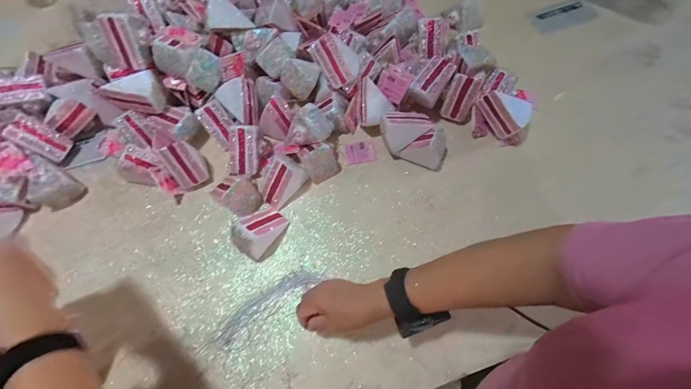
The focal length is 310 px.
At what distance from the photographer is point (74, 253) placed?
556 millimetres

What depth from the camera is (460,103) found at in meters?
0.634

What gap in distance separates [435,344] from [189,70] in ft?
2.121

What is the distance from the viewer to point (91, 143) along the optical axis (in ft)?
2.183

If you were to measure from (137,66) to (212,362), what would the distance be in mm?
550

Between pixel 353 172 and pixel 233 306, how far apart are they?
0.322 m

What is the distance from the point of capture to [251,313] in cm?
50.8

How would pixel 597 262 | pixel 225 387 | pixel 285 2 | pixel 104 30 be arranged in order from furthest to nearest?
pixel 285 2 > pixel 104 30 > pixel 225 387 > pixel 597 262

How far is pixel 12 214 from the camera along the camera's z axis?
57.6cm

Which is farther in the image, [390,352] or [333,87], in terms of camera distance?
[333,87]

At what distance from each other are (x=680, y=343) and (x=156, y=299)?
2.067 ft

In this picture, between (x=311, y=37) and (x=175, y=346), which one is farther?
(x=311, y=37)

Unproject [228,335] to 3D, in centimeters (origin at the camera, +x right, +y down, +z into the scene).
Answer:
(-18.6, 22.4, 49.3)

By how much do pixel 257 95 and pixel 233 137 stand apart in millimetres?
117

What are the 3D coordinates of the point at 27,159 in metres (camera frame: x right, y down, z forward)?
(-0.592, -0.064, 0.575)

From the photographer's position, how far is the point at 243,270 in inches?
21.23

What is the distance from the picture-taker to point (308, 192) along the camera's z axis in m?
0.598

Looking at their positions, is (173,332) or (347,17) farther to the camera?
(347,17)

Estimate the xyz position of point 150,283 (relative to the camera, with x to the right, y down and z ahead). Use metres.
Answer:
(-0.340, 0.156, 0.540)

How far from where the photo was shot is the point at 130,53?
0.576m

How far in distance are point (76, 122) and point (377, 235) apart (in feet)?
2.200

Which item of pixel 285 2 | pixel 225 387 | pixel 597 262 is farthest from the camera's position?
pixel 285 2

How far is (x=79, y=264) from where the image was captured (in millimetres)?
546
